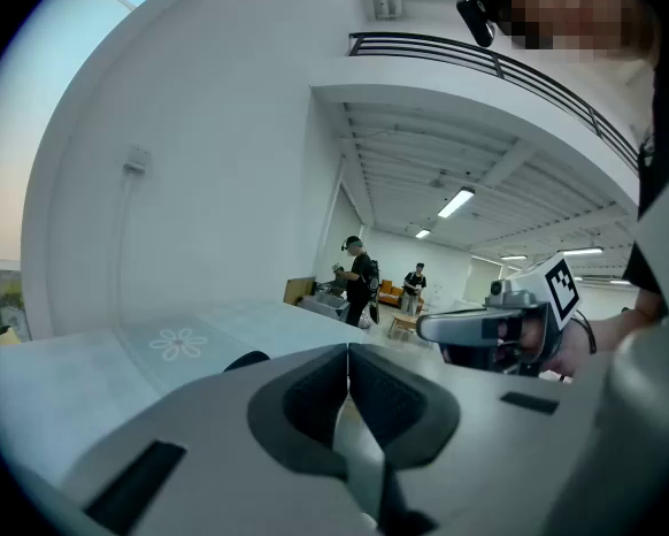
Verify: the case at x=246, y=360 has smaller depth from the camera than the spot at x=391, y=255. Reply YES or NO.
YES
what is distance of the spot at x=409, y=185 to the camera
267.6 cm
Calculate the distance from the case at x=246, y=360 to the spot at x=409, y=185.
322.7 cm
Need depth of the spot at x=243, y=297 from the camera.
110.2 cm
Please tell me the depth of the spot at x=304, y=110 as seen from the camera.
108.7 cm
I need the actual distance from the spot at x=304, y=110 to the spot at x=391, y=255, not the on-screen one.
395.3 cm
